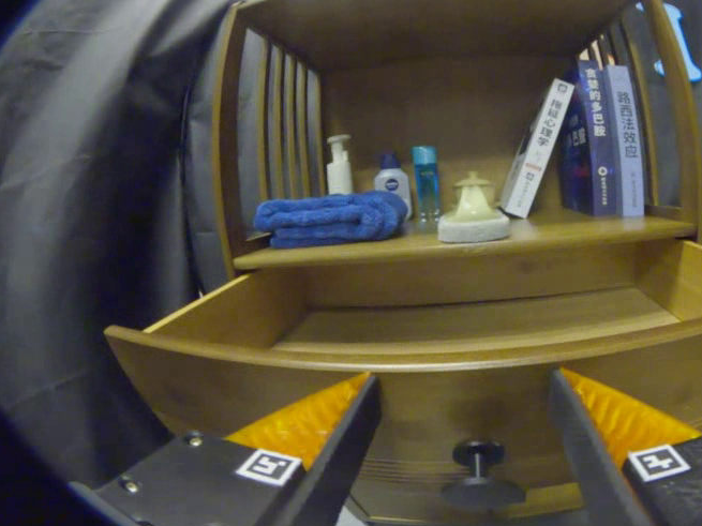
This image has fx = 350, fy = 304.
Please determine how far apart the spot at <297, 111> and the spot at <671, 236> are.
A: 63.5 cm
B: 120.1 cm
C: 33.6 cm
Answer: A
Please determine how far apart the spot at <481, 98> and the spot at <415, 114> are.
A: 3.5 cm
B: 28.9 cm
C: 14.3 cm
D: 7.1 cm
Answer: C
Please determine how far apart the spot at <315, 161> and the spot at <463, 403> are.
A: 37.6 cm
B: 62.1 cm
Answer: B
